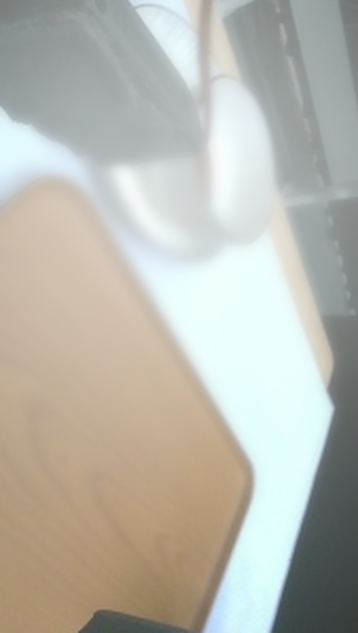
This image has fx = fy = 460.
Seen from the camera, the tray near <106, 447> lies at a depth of 32.1 centimeters.
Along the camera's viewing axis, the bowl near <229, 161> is 37.6 centimeters out.
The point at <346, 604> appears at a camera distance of 103.8 centimeters.
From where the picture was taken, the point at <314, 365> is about 67.4 centimeters away.
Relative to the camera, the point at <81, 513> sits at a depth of 30.1 centimeters.
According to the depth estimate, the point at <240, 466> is 47.4 centimeters from the camera.
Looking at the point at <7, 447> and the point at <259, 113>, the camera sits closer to the point at <7, 447>.
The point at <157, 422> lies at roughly 36.8 centimeters from the camera.
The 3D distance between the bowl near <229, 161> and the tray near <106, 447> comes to 24.1 centimeters.
